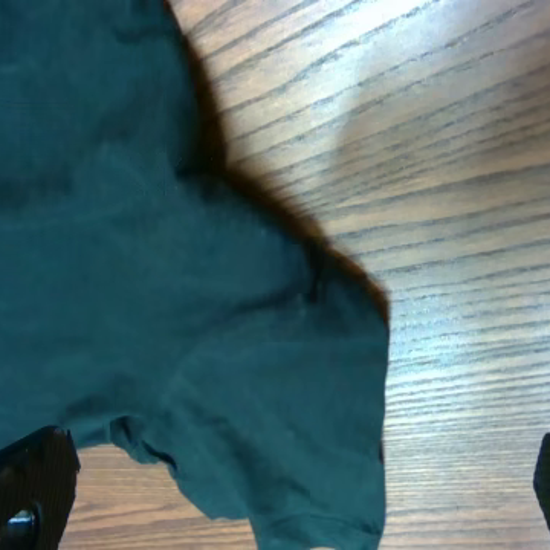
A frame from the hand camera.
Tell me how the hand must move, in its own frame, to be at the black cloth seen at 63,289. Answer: left by 4.9 inches, down by 1.6 inches, forward by 6.0 inches
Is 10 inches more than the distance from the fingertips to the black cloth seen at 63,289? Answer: yes
